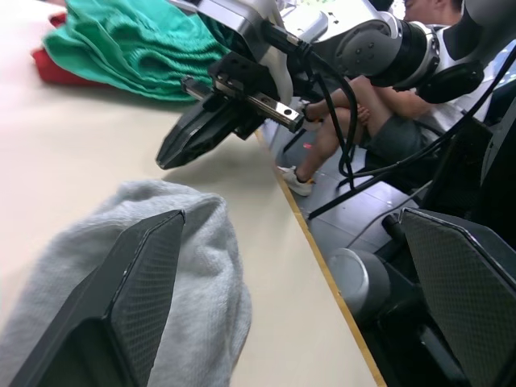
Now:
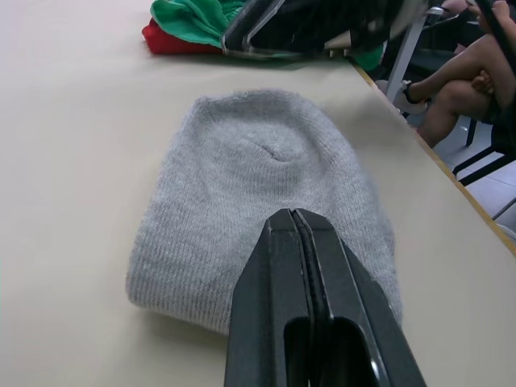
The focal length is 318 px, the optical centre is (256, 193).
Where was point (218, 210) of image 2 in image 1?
hidden
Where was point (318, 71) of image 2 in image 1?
hidden
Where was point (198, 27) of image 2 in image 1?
[95, 63]
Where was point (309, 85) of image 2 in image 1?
hidden
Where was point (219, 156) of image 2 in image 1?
hidden
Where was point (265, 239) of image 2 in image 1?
on the gripper
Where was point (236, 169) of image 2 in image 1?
hidden
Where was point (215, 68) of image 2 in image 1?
[112, 107]
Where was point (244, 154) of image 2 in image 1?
hidden
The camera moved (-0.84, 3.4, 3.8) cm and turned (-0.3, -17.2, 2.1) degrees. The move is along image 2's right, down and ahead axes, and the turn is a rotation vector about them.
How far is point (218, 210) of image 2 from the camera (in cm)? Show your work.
Match in image 1: hidden, so can't triangulate
Depth by eye ≈ 11.2 cm
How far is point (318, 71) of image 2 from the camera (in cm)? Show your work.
Match in image 1: hidden, so can't triangulate
Depth by eye ≈ 31.2 cm
